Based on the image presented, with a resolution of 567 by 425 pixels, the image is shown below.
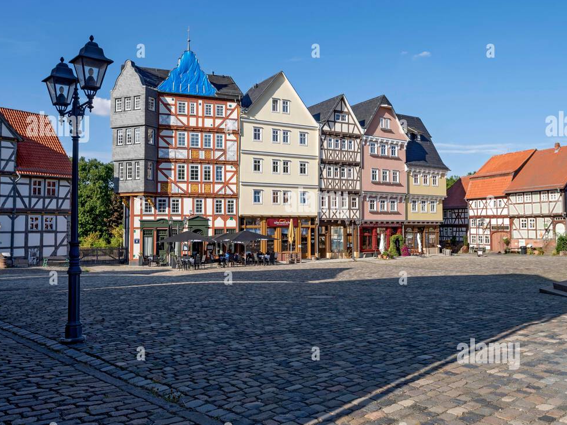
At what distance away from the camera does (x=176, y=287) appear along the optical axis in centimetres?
1945

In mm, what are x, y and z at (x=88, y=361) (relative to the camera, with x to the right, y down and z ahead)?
(-2971, 2294, 7693)

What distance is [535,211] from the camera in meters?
49.7

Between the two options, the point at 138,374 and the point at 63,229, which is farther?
the point at 63,229

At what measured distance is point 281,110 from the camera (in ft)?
140

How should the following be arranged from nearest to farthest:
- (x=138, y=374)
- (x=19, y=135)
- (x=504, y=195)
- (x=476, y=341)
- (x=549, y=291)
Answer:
(x=138, y=374)
(x=476, y=341)
(x=549, y=291)
(x=19, y=135)
(x=504, y=195)

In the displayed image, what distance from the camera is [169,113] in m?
39.0

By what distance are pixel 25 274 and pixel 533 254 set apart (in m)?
42.9

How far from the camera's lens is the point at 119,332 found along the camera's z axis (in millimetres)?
10056

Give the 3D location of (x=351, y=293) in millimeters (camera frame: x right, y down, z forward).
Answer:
(2336, 2784, 16793)

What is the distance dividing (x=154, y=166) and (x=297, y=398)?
34.4 m

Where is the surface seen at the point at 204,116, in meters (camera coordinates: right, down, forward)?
(-6.21, -7.66, 40.05)

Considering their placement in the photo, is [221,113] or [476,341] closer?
[476,341]

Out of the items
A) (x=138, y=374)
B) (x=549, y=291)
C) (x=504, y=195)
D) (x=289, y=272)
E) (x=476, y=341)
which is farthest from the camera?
(x=504, y=195)

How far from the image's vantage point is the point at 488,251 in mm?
54069

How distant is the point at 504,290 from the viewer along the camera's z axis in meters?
16.8

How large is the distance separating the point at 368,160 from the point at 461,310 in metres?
35.0

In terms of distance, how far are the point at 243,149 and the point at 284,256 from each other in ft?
31.2

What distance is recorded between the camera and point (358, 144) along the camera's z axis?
4592 cm

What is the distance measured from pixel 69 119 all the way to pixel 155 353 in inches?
194

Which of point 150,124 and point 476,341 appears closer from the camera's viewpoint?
point 476,341

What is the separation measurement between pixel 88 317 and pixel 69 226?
32.9 metres

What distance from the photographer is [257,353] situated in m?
8.11
